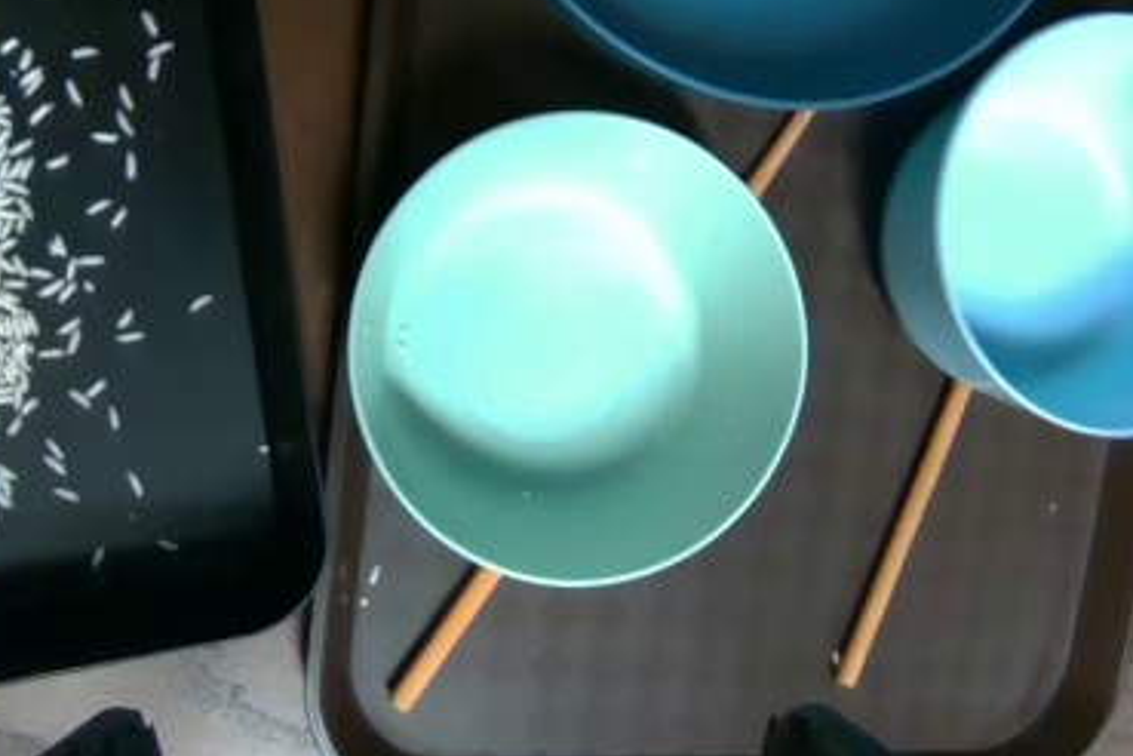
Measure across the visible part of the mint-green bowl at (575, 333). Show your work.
Physical size: about 12.0 cm
Edges: (414, 513), (742, 185)
Size in pixels = sqrt((742 - 414)^2 + (513 - 185)^2) = 464 px
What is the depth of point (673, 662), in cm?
32.9
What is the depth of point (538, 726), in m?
0.32
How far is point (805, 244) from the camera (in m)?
0.32
